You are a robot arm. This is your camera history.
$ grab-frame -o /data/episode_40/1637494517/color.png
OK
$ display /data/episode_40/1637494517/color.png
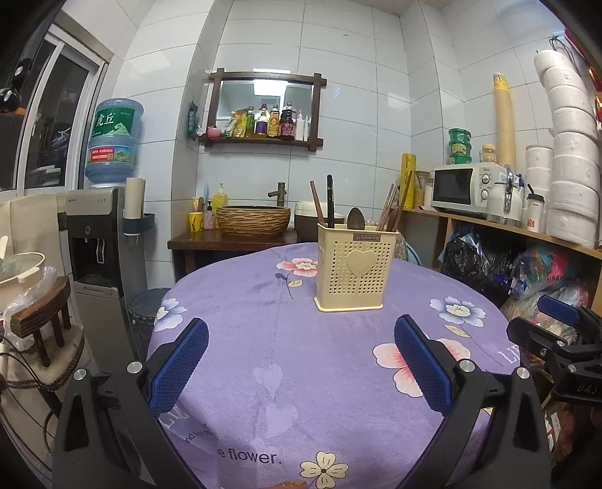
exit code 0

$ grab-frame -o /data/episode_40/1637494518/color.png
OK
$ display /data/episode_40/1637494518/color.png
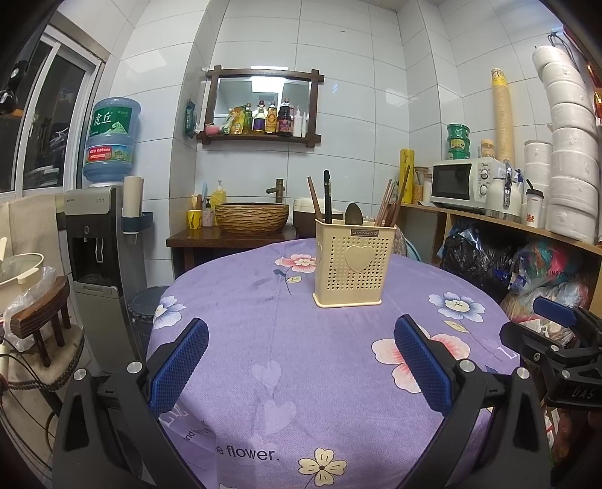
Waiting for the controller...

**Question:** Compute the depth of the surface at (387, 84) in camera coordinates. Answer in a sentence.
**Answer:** Along the camera's viewing axis, the surface at (387, 84) is 131.7 centimetres out.

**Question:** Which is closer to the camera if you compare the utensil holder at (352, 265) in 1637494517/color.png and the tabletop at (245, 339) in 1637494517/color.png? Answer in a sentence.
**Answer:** The nearer to the camera, of the utensil holder at (352, 265) in 1637494517/color.png and the tabletop at (245, 339) in 1637494517/color.png, is the tabletop.

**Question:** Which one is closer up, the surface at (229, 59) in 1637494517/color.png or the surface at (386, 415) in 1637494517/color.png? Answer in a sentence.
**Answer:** Of the two, the surface at (229, 59) in 1637494517/color.png and the surface at (386, 415) in 1637494517/color.png, the one nearest the camera is the surface at (386, 415) in 1637494517/color.png.

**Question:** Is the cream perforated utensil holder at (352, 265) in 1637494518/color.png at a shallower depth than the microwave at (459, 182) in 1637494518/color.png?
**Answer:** Yes

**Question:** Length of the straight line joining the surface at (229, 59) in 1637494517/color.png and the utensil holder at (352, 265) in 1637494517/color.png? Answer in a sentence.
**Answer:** The utensil holder at (352, 265) in 1637494517/color.png lies at a distance from the surface at (229, 59) in 1637494517/color.png of about 165.5 centimetres.

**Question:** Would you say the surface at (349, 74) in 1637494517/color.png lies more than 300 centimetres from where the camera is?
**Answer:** No

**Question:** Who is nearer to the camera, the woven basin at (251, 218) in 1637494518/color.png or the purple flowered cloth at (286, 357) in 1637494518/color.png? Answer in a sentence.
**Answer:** Between the woven basin at (251, 218) in 1637494518/color.png and the purple flowered cloth at (286, 357) in 1637494518/color.png, the one closer to the camera is the purple flowered cloth.

